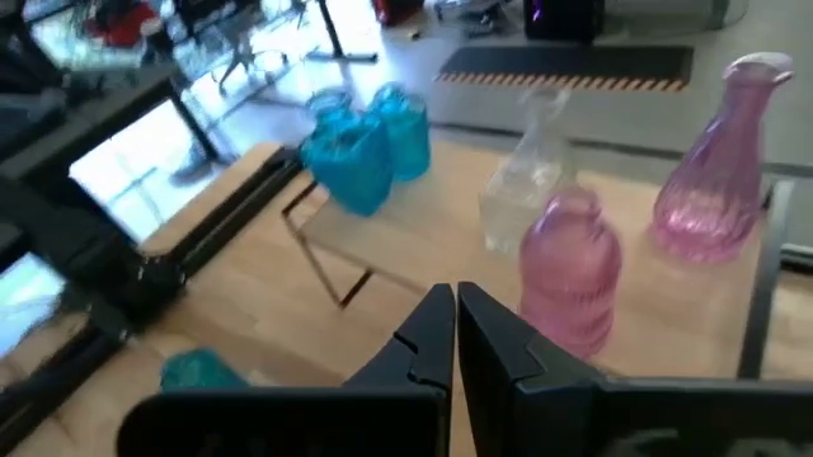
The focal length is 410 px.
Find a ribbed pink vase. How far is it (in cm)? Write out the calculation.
Pixel: (572, 248)
Edge pixels: (521, 263), (617, 278)
Span in pixels = √((617 - 521)² + (278 - 263)²) = 97 px
True span ≈ 5.8 cm
Depth = focal length × true span / span in pixels = 410 × 5.8 / 97 = 24.5 cm
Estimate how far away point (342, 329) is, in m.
0.53
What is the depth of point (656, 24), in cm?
259.2
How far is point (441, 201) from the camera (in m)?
0.44
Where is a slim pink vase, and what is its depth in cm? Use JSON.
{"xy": [706, 205], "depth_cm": 30.0}
